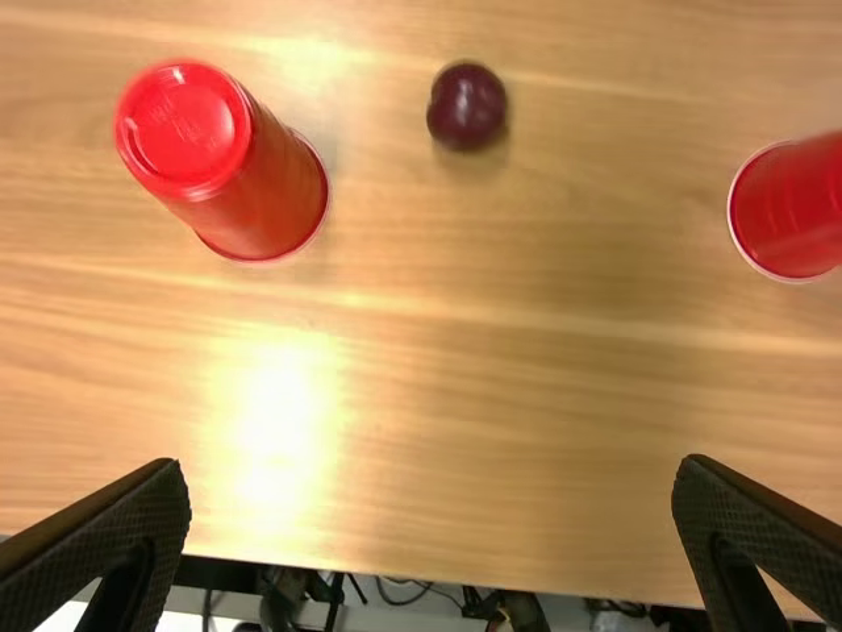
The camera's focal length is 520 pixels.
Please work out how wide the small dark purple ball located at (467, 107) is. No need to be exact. 0.05 m
